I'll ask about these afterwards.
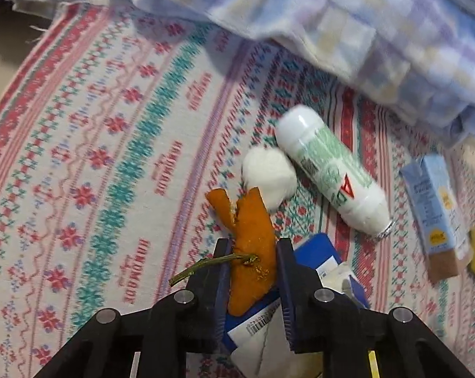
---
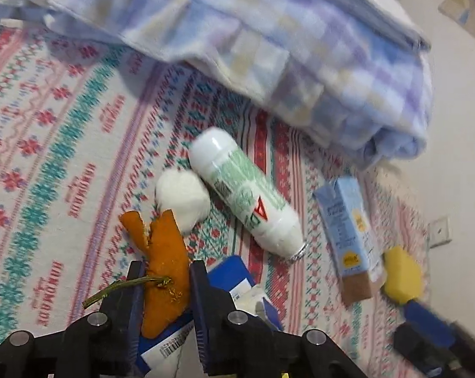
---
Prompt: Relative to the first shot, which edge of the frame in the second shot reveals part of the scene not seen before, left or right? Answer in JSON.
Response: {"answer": "right"}

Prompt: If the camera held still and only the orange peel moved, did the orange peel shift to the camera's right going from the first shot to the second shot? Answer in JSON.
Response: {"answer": "no"}

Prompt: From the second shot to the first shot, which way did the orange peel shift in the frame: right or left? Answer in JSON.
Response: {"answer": "right"}

